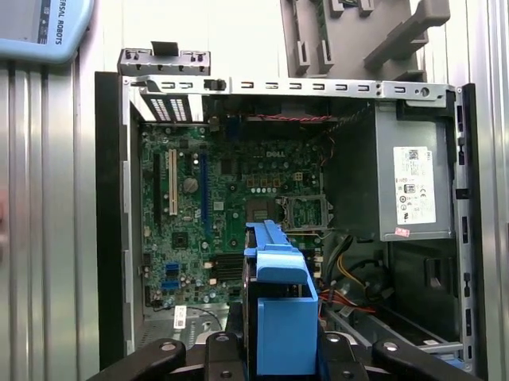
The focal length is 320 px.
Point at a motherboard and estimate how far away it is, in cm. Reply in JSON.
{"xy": [209, 182], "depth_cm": 43.0}
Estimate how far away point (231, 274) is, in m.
0.42
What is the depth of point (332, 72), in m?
0.47
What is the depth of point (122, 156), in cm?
26.7
